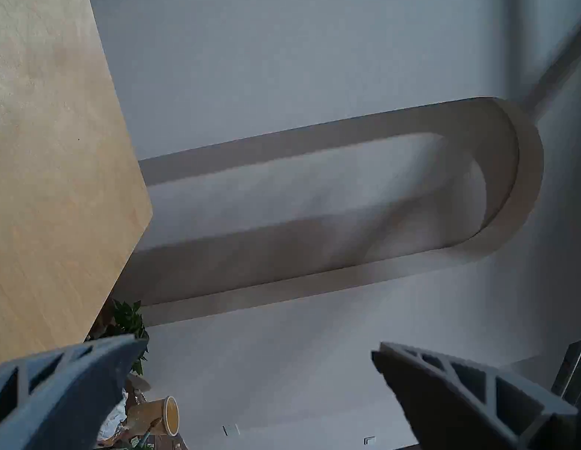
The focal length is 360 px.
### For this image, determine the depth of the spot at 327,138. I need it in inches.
64.1 in

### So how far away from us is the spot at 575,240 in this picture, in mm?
1865 mm

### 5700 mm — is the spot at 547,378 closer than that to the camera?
Yes

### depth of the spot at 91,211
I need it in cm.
30.3 cm

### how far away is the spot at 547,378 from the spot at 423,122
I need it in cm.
244.3 cm

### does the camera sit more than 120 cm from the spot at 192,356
Yes

